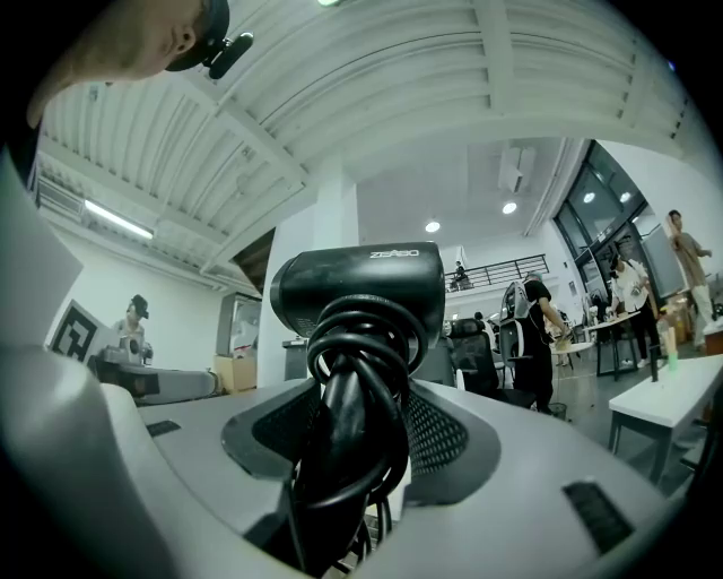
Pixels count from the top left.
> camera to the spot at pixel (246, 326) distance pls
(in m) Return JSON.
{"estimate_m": 2.01}
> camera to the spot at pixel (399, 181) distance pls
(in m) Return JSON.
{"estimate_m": 4.01}
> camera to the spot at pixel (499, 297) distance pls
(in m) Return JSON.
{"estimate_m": 4.83}
